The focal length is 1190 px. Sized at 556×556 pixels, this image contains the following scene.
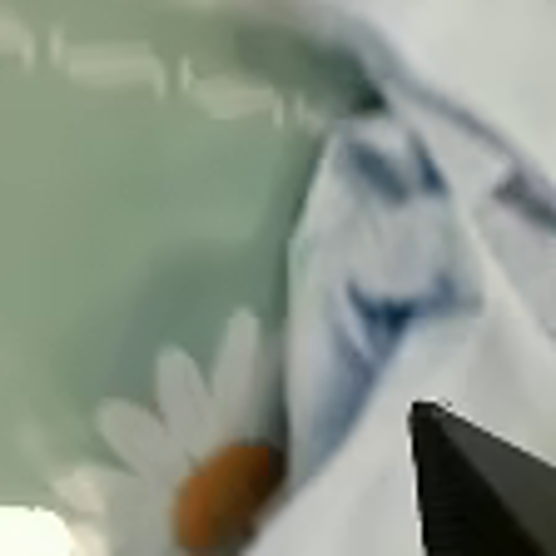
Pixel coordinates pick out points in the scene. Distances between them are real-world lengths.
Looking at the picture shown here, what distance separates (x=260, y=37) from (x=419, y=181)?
0.074m

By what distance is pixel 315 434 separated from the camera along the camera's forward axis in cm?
35.2

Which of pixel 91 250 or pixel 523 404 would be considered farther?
pixel 523 404

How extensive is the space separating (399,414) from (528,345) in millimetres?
54

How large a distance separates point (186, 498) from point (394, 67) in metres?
0.131

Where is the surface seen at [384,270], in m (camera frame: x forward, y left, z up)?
(0.344, -0.030, 0.002)

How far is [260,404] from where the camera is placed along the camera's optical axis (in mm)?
335

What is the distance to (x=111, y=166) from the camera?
0.276m

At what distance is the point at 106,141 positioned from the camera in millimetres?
273

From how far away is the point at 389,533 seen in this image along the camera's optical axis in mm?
394

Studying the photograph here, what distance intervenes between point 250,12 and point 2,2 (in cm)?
6.4

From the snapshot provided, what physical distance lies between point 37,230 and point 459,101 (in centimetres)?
13.1

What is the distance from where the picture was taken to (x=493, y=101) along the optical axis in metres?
0.345

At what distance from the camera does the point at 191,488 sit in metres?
0.331

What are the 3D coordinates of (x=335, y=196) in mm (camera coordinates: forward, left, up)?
(322, -15, 22)

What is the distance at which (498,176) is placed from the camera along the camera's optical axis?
0.359 meters

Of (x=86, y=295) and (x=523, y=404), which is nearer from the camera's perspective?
(x=86, y=295)

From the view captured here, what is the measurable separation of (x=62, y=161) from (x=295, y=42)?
6.8 centimetres

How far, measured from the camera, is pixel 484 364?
0.386 metres

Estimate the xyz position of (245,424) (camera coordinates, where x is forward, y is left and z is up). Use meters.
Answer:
(0.334, 0.009, -0.041)
